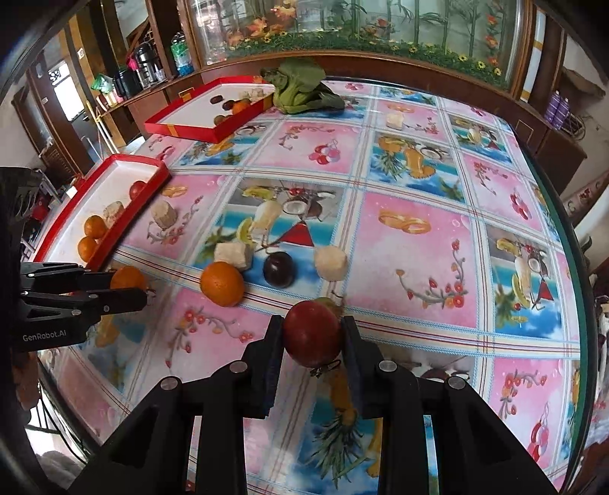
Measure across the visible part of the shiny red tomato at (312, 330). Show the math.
Actual size ~ 3.4 cm
Opposite edges: (309, 300), (316, 369)
Size in pixels = sqrt((316 - 309)**2 + (369 - 300)**2) = 69 px
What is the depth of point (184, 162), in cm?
30.5
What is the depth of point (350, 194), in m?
0.239
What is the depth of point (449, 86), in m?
0.763
